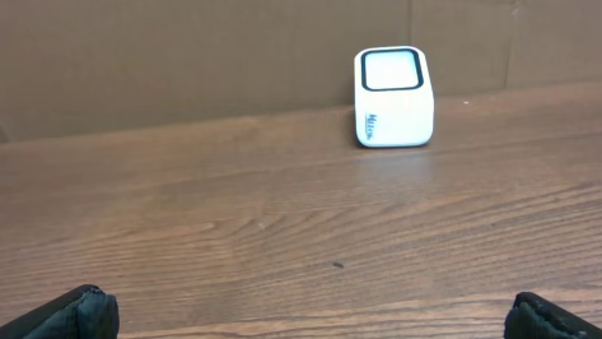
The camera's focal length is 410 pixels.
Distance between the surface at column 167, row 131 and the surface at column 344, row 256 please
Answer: 368 millimetres
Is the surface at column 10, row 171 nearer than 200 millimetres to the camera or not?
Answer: no
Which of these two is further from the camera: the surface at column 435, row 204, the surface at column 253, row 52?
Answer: the surface at column 253, row 52
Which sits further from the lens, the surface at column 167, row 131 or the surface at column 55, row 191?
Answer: the surface at column 167, row 131
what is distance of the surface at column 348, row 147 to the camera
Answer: 503 millimetres
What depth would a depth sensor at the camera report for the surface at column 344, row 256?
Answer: 344 millimetres
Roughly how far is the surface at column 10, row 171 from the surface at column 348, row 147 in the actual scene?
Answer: 444 millimetres
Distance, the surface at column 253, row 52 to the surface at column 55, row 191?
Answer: 314 millimetres
